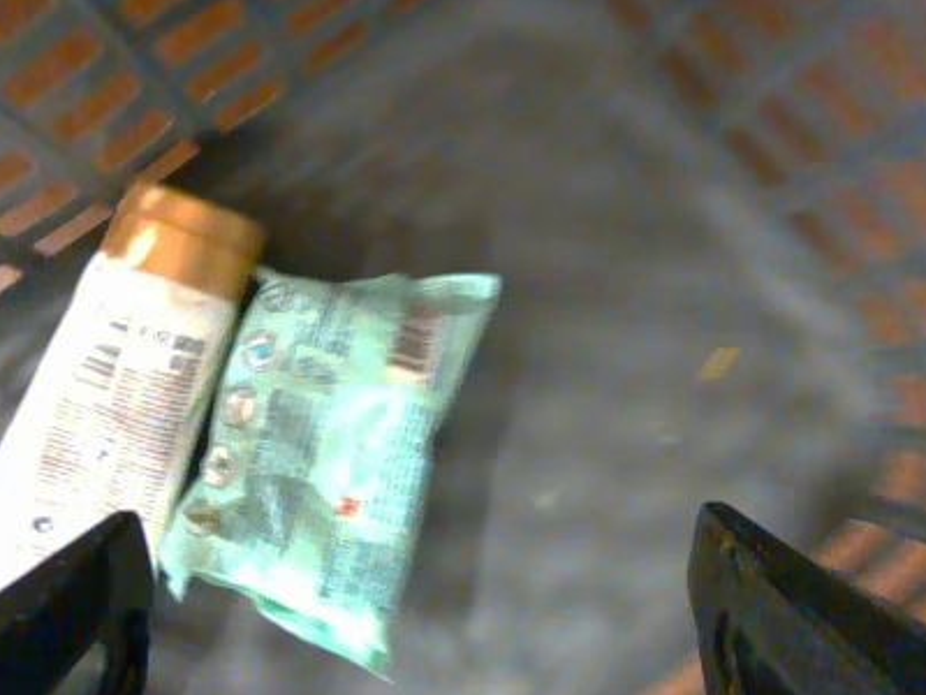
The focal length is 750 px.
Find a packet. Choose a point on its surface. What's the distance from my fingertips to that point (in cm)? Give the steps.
Where the fingertips would meet: pixel (419, 550), depth ≈ 9.5 cm
Packet: pixel (302, 503), depth ≈ 21.9 cm
Forward = object depth − fingertip depth = 21.9 − 9.5 = 12.4 cm
Right of the fingertips ≈ -3.6 cm
Down from the fingertips ≈ 3.0 cm
Straight-line distance = √(forward² + right² + down²) = √(12.4² + (-3.6)² + 3.0²) = 13.3 cm
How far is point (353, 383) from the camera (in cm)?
23.2
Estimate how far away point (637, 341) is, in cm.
26.9
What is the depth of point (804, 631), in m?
0.07
